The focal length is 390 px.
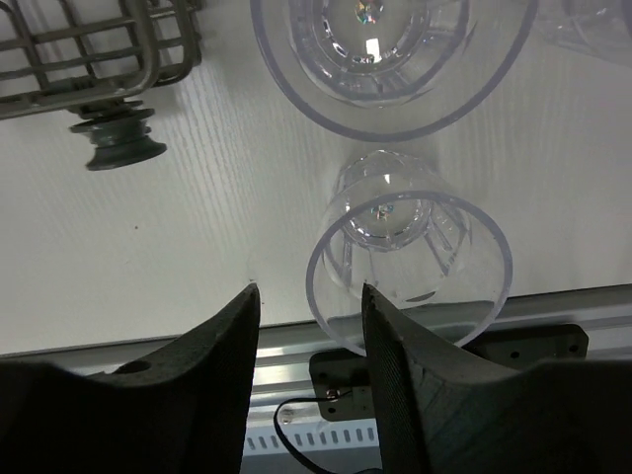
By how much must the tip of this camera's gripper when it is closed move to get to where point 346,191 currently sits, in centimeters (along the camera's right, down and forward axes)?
(2.0, -4.8, 7.5)

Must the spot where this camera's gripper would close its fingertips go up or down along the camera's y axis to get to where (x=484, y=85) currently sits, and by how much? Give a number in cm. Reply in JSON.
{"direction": "up", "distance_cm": 6.9}

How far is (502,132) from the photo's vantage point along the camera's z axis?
0.701 feet

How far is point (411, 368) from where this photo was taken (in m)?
0.074

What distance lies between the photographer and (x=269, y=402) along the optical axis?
32.2 centimetres

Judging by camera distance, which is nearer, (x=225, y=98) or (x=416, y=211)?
(x=225, y=98)

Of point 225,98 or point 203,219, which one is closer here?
point 225,98

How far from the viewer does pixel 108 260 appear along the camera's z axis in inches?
10.35

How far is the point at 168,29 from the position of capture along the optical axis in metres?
0.192

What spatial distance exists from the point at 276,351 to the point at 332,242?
0.346 feet

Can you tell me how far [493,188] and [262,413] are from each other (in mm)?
255

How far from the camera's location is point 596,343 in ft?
0.925

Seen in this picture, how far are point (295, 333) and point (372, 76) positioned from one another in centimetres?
18.3

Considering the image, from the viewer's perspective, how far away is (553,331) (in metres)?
0.269

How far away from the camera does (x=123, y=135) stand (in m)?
0.134

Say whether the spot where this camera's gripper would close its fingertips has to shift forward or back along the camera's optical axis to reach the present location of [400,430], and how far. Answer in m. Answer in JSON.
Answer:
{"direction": "back", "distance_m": 0.066}

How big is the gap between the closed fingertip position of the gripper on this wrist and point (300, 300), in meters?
0.126

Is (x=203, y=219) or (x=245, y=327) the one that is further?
(x=203, y=219)

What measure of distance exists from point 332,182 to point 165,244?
0.388 ft

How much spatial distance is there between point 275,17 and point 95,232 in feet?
0.576

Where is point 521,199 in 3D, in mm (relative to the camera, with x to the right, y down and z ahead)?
(126, -23, 232)

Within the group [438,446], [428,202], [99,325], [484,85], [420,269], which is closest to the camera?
[438,446]

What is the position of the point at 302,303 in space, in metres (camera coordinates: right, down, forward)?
(-0.008, 0.047, 0.274)

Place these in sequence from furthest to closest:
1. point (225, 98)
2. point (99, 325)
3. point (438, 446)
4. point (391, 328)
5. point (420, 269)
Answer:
point (99, 325)
point (420, 269)
point (225, 98)
point (391, 328)
point (438, 446)

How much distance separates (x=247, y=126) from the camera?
0.712ft

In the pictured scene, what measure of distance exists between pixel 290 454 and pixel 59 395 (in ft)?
1.193

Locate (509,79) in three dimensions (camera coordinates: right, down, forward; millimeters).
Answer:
(102, -83, 201)
